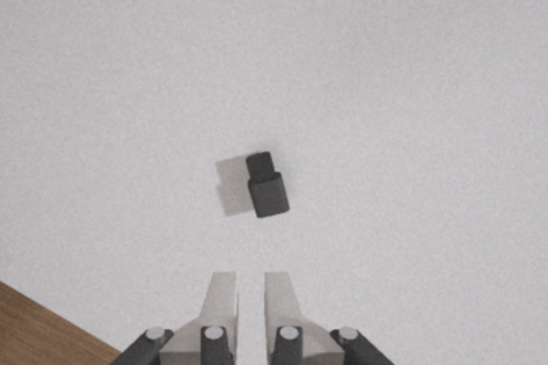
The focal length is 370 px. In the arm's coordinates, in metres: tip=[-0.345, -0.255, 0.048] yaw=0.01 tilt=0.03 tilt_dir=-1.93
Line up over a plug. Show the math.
Plug: pixel (265, 185)
Where the gripper would land: (252, 194)
Error right in the picture ≈ 0.008 m
Error up in the picture ≈ 0.006 m
Picture right, in the arm's axes = (cos(yaw), sin(yaw)) = (cos(0.01), sin(0.01)) = (1.000, 0.010)
Picture up, in the arm's axes = (-sin(yaw), cos(yaw)) = (-0.010, 1.000)
Move = error right * picture right + error up * picture up = 0.008 * (1.000, 0.010) + 0.006 * (-0.010, 1.000) = (0.008, 0.006) m
New position = tip + move = (-0.345, -0.255) + (0.008, 0.006) = (-0.337, -0.249) m
Length of the move = sqrt(0.008^2 + 0.006^2) = 0.010 m
Lined up before the move (within 0.02 m)? 0.010 < 0.02, so yes
